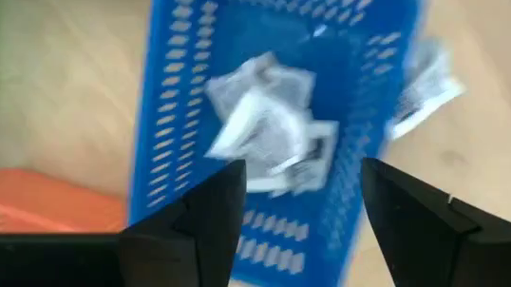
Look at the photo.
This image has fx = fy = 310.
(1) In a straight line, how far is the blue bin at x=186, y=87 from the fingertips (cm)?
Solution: 9.3
